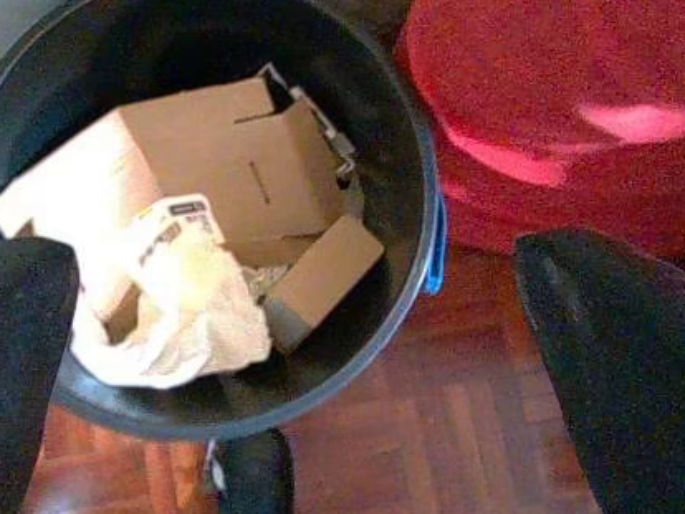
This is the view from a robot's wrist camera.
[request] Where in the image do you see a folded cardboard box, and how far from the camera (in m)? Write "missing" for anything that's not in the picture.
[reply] [204, 162], 0.521 metres
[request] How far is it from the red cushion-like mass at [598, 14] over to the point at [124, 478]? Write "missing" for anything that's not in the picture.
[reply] It comes to 0.610 metres.
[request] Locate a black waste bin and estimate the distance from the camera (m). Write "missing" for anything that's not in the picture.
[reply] [394, 129], 0.450 metres
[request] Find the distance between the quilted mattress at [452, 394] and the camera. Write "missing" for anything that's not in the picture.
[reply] missing
